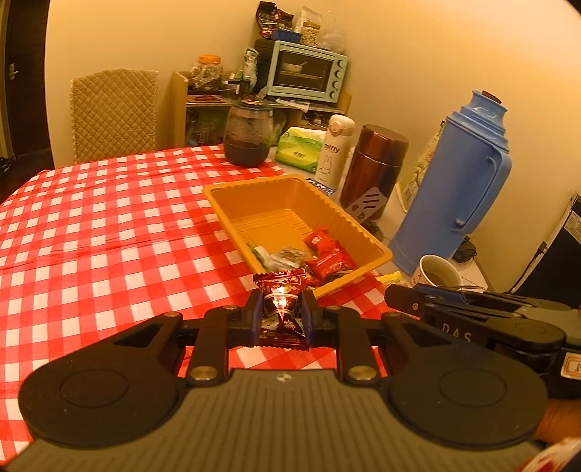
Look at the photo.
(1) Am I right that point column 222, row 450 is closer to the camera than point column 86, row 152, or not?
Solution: yes
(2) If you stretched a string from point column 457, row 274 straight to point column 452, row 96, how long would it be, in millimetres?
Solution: roughly 860 mm
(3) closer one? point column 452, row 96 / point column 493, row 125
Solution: Point column 493, row 125 sits closer.
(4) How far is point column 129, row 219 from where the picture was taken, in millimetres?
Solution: Roughly 451 mm.
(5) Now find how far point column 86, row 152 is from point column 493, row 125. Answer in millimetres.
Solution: Approximately 1421 mm.
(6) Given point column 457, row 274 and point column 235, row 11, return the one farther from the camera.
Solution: Probably point column 235, row 11.
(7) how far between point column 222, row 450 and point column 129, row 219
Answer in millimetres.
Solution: Estimated: 502 mm.
